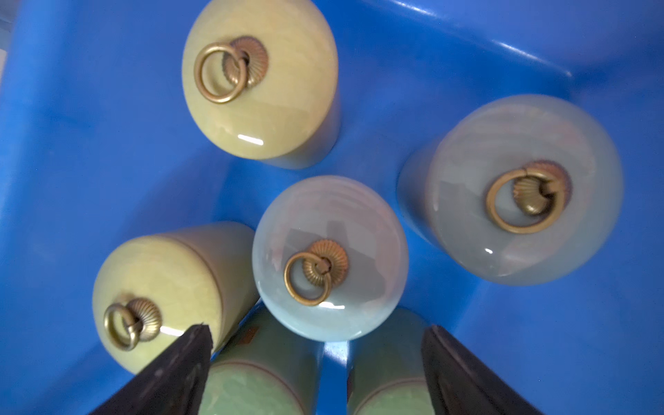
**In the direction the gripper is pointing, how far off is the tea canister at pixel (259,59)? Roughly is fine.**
The tea canister at pixel (259,59) is 7 cm ahead.

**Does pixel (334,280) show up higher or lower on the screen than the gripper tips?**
In the image, pixel (334,280) appears higher than the gripper tips.

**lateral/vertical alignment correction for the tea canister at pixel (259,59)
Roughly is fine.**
Translate 3 cm to the left and 10 cm up.

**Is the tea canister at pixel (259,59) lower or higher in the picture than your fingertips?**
The tea canister at pixel (259,59) is higher in the picture.

